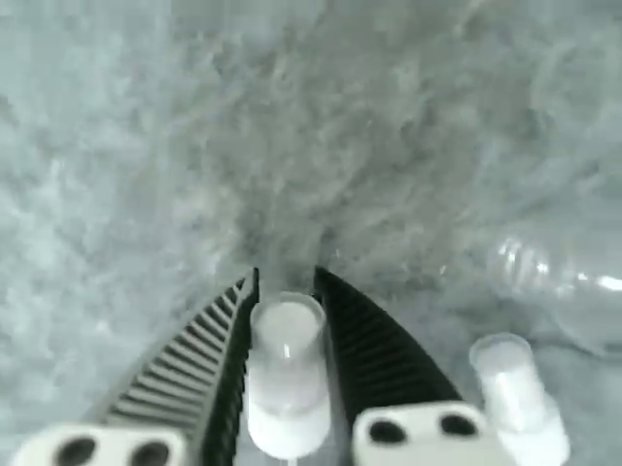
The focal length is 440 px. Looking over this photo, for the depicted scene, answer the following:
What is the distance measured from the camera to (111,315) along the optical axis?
130mm

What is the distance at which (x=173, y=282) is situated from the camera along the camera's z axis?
0.413 ft

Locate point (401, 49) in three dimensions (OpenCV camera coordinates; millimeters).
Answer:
(22, -45, 106)

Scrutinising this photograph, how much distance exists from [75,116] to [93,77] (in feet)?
0.037

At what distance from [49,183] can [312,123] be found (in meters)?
0.071

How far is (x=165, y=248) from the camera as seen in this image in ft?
0.400

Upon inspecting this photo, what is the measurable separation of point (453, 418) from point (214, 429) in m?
0.043

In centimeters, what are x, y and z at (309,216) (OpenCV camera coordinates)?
(0.0, -0.6, 12.1)

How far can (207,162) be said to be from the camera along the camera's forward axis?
115 mm

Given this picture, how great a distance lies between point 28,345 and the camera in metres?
0.135

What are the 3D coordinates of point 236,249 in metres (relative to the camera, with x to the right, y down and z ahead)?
(-0.021, 0.003, 0.123)

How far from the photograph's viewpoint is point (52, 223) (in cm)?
12.0

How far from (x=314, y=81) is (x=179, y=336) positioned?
0.069m

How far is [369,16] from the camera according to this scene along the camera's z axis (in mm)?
103

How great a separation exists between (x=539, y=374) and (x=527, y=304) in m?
0.026

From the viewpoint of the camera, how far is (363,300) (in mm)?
115

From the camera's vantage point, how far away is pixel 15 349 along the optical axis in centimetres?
13.6
